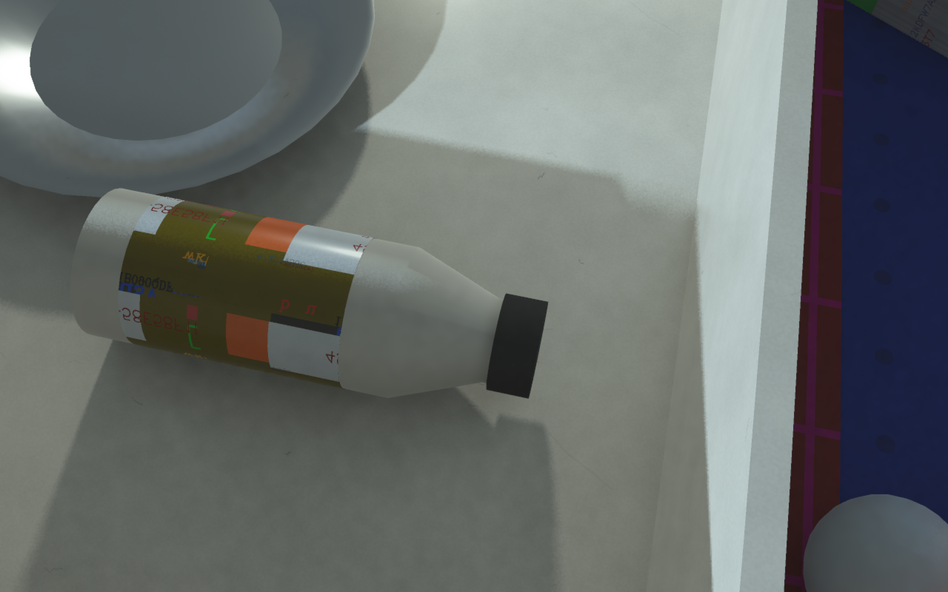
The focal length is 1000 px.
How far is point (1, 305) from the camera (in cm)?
33.3
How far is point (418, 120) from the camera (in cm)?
38.0
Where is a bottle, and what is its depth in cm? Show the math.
Position in the image: (295, 300)
Opposite edges: (74, 255), (539, 350)
Apparent size = √((539 − 74)² + (350 − 255)²) = 475 px
Actual size ≈ 13.8 cm
Depth = focal length × actual size / apparent size = 1000 × 13.8 / 475 = 29.1 cm
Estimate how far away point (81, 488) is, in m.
0.301
